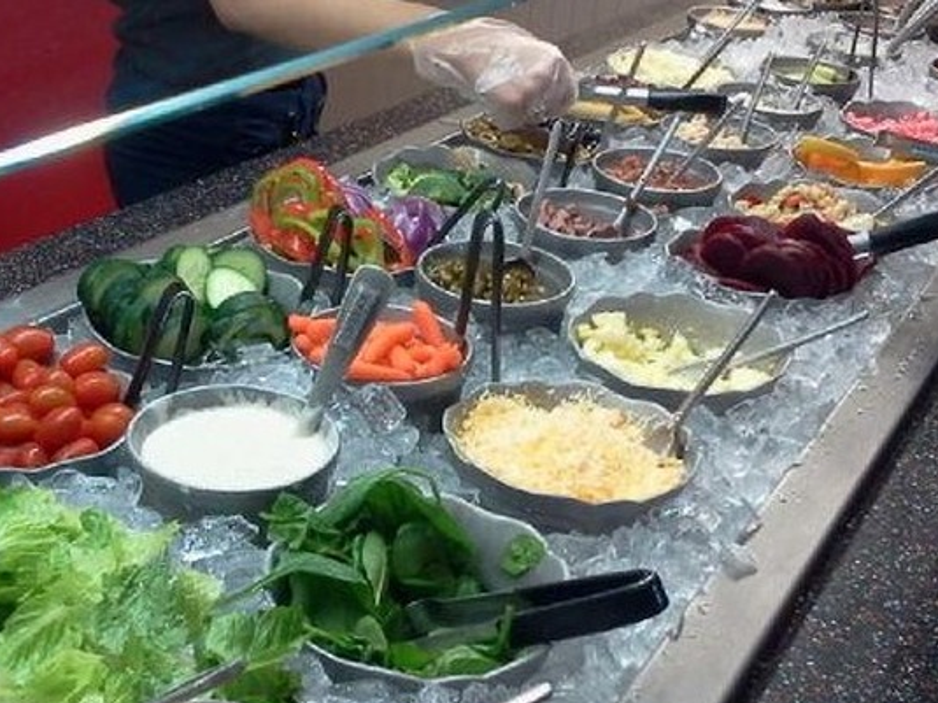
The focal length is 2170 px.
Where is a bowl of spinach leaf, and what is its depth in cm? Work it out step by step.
Position in the image: (400, 570)
Edges: (270, 539), (544, 647)
Size in the image = sqrt((544 - 270)^2 + (647 - 539)^2) = 295 px
Real size: about 19.3 cm
Depth = focal length * real size / size in the image = 2170 * 19.3 / 295 = 142.0 cm
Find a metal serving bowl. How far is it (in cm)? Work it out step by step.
Position in the image: (493, 581)
Edges: (332, 679), (539, 535)
Size in the image = sqrt((539 - 332)^2 + (679 - 535)^2) = 252 px
Real size: about 16.9 cm
Depth = focal length * real size / size in the image = 2170 * 16.9 / 252 = 145.5 cm
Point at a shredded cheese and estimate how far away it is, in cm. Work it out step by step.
Position in the image: (567, 449)
Edges: (458, 426), (684, 475)
Size in the image = sqrt((684 - 458)^2 + (475 - 426)^2) = 231 px
Real size: about 17.1 cm
Depth = focal length * real size / size in the image = 2170 * 17.1 / 231 = 160.6 cm
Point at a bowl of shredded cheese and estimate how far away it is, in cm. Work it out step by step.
Position in the image: (567, 454)
Edges: (444, 433), (691, 472)
Size in the image = sqrt((691 - 444)^2 + (472 - 433)^2) = 250 px
Real size: about 18.4 cm
Depth = focal length * real size / size in the image = 2170 * 18.4 / 250 = 159.7 cm
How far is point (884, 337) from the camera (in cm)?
191.1
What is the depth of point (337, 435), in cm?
156.8
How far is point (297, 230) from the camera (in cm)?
190.8
